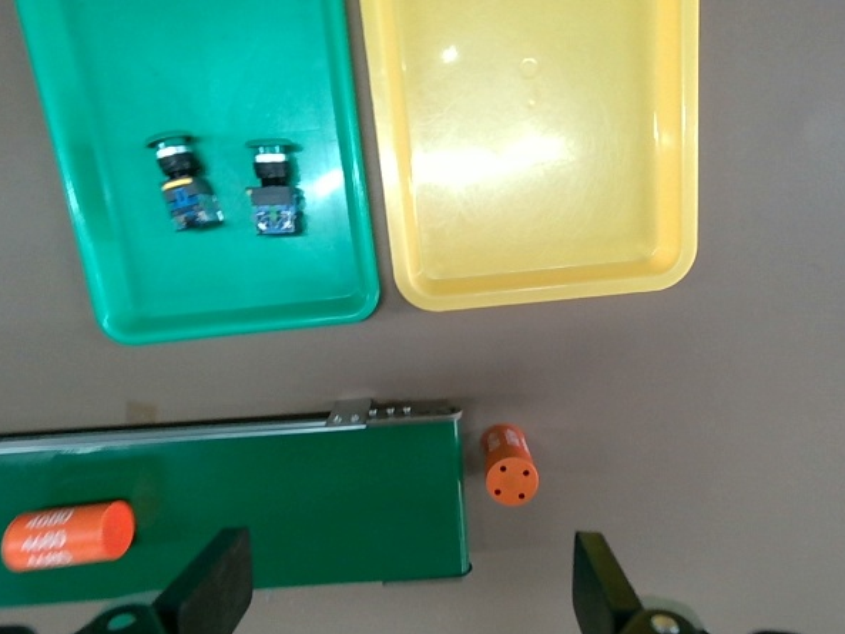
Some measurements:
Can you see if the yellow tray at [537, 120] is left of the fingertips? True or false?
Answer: false
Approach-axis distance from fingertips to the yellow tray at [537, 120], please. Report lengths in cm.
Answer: 33.7cm
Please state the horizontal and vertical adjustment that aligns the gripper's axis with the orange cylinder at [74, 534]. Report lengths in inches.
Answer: 11.7in to the left, 5.1in down
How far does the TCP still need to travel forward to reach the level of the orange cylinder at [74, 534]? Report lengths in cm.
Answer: 27.3cm
